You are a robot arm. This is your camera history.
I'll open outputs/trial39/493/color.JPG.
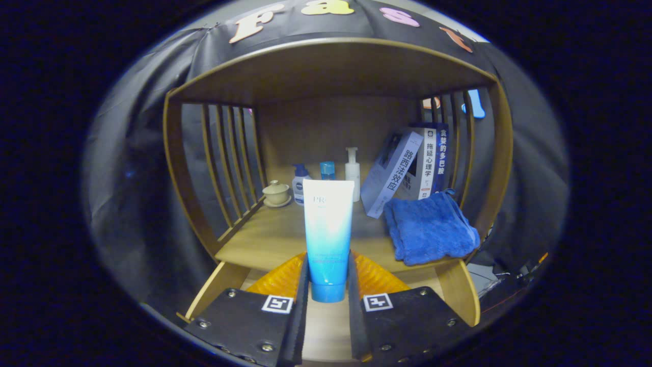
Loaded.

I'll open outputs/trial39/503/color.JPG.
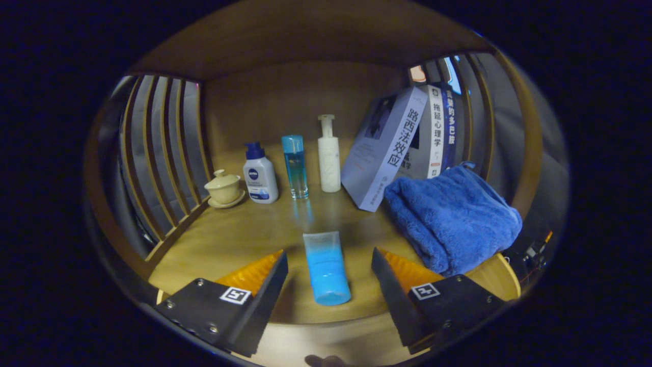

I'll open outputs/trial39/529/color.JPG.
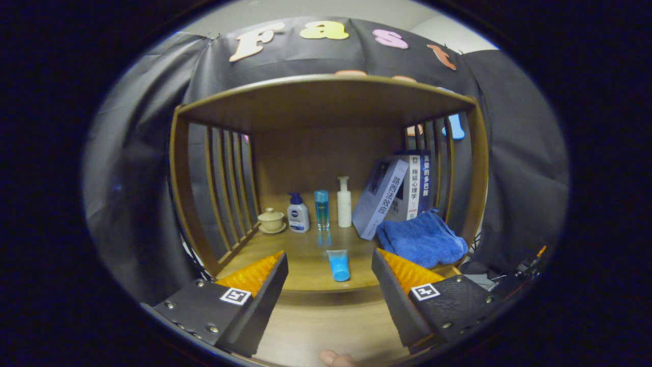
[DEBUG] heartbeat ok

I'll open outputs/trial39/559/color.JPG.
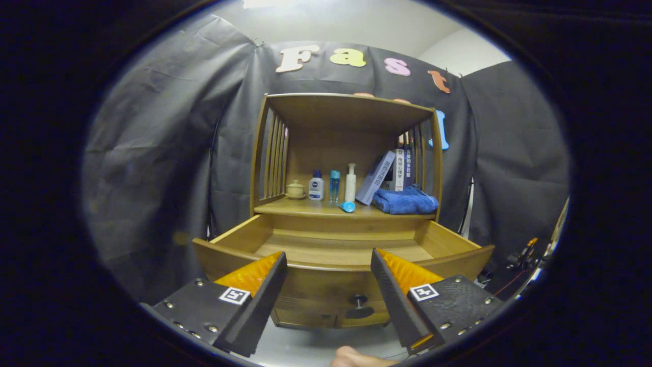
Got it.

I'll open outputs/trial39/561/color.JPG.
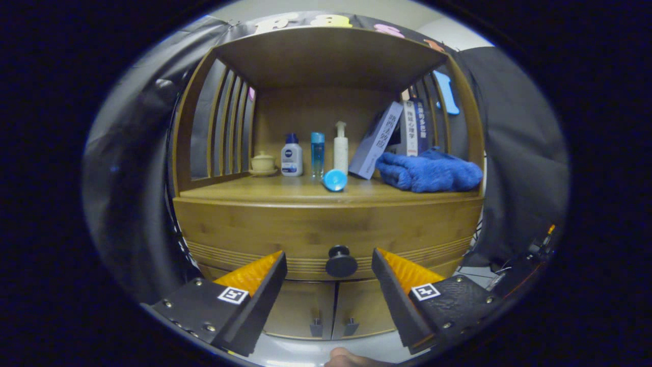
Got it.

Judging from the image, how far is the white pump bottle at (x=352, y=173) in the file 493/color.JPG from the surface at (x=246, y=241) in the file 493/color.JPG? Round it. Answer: Taking depth into account, the white pump bottle at (x=352, y=173) in the file 493/color.JPG and the surface at (x=246, y=241) in the file 493/color.JPG are 0.34 meters apart.
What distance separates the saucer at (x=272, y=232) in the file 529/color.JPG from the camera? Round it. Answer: The distance between the lens and the saucer at (x=272, y=232) in the file 529/color.JPG is 0.46 meters.
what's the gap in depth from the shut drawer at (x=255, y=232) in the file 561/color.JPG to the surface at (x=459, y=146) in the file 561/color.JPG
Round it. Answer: Measured from the camera, the surface at (x=459, y=146) in the file 561/color.JPG sits behind the shut drawer at (x=255, y=232) in the file 561/color.JPG by 0.39 meters.
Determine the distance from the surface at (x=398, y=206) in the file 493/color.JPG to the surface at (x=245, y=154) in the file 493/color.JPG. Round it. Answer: The surface at (x=398, y=206) in the file 493/color.JPG and the surface at (x=245, y=154) in the file 493/color.JPG sit about 0.43 meters from each other.
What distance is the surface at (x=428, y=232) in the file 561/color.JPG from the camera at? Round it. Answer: Along the camera's viewing axis, the surface at (x=428, y=232) in the file 561/color.JPG is 0.21 meters out.
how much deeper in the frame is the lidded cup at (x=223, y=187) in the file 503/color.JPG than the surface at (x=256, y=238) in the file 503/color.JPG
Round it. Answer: How much farther the lidded cup at (x=223, y=187) in the file 503/color.JPG is than the surface at (x=256, y=238) in the file 503/color.JPG from the camera: 0.06 meters.
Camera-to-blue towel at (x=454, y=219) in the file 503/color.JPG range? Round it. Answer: The scene depth at the blue towel at (x=454, y=219) in the file 503/color.JPG is 0.14 meters.
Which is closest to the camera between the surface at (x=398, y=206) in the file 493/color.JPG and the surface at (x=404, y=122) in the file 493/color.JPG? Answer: Between the surface at (x=398, y=206) in the file 493/color.JPG and the surface at (x=404, y=122) in the file 493/color.JPG, the one that comes first in depth is the surface at (x=398, y=206) in the file 493/color.JPG.
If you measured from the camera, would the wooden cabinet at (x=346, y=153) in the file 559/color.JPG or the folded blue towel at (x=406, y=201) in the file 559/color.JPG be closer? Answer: Between the wooden cabinet at (x=346, y=153) in the file 559/color.JPG and the folded blue towel at (x=406, y=201) in the file 559/color.JPG, the one that comes first in depth is the folded blue towel.
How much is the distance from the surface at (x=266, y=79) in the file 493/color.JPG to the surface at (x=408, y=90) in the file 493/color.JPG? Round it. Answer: The distance from the surface at (x=266, y=79) in the file 493/color.JPG to the surface at (x=408, y=90) in the file 493/color.JPG is 0.35 meters.
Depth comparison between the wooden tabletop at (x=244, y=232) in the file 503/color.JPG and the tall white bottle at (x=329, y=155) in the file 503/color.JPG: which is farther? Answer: Comparing the wooden tabletop at (x=244, y=232) in the file 503/color.JPG with the tall white bottle at (x=329, y=155) in the file 503/color.JPG, the object at greater depth is the tall white bottle.
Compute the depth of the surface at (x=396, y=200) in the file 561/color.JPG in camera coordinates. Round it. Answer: The z-distance from the camera to the surface at (x=396, y=200) in the file 561/color.JPG is 0.21 meters.
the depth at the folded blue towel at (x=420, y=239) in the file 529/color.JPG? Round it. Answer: From where the picture was taken, the folded blue towel at (x=420, y=239) in the file 529/color.JPG is about 0.30 meters away.
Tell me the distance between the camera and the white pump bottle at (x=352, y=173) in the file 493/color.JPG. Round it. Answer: The white pump bottle at (x=352, y=173) in the file 493/color.JPG sits 0.45 meters from the camera.
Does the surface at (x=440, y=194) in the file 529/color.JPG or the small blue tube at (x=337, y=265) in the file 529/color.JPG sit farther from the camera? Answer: Of the surface at (x=440, y=194) in the file 529/color.JPG and the small blue tube at (x=337, y=265) in the file 529/color.JPG, the camera is farther from the surface at (x=440, y=194) in the file 529/color.JPG.
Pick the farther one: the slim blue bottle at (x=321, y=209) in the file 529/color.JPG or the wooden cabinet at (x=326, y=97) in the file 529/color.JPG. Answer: Of the slim blue bottle at (x=321, y=209) in the file 529/color.JPG and the wooden cabinet at (x=326, y=97) in the file 529/color.JPG, the more distant from the viewpoint is the slim blue bottle.
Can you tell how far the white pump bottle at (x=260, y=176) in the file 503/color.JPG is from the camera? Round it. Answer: Seen from the camera, the white pump bottle at (x=260, y=176) in the file 503/color.JPG lies at a depth of 0.28 meters.
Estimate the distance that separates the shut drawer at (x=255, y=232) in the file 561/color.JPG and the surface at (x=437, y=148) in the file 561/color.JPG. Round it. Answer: Measured in 3D, the distance from the shut drawer at (x=255, y=232) in the file 561/color.JPG to the surface at (x=437, y=148) in the file 561/color.JPG is 0.43 meters.
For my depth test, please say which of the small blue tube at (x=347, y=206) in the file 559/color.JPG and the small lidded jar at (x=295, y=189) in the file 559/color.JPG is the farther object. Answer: Of the small blue tube at (x=347, y=206) in the file 559/color.JPG and the small lidded jar at (x=295, y=189) in the file 559/color.JPG, the one farther from the camera is the small lidded jar.
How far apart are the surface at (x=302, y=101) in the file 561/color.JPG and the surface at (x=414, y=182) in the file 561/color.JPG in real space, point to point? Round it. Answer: From the surface at (x=302, y=101) in the file 561/color.JPG to the surface at (x=414, y=182) in the file 561/color.JPG it is 0.48 meters.
